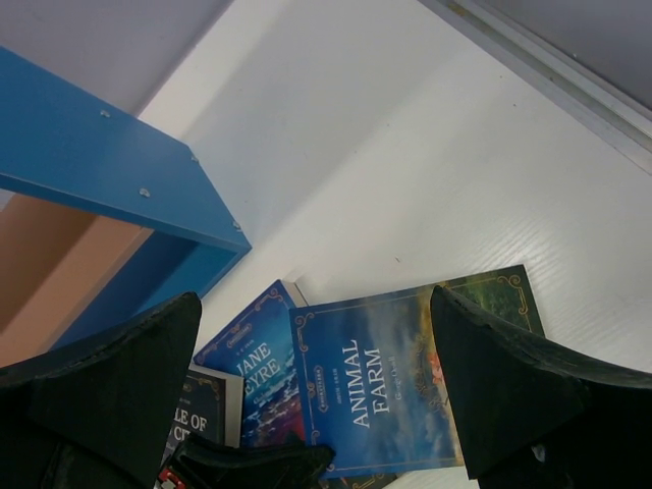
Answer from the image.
Distance from the claw tips to the sunset book near (372, 387) is estimated at 20.4 cm.
